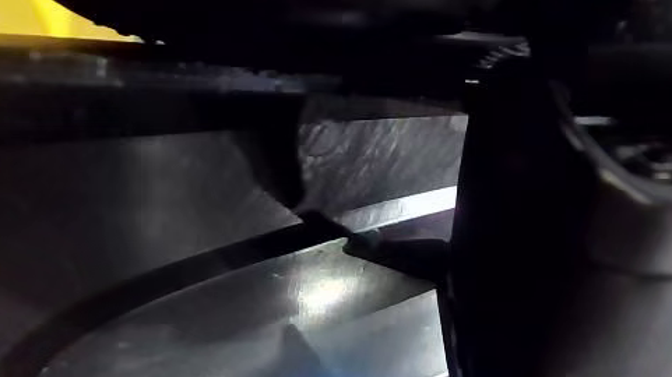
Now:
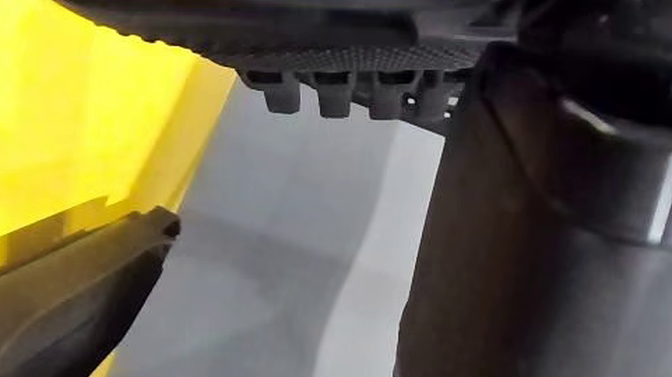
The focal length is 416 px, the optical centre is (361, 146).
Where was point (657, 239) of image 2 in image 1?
moved
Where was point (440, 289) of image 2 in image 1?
on the gripper
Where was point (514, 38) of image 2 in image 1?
on the gripper
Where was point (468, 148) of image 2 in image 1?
on the gripper
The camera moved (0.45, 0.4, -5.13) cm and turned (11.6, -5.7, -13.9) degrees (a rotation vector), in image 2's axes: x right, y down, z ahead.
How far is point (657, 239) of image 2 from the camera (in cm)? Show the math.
In image 1: it moved, so can't triangulate
Estimated depth ≈ 4.1 cm
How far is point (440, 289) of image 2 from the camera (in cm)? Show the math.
In image 1: it moves with the camera, so can't triangulate
Estimated depth ≈ 6.5 cm
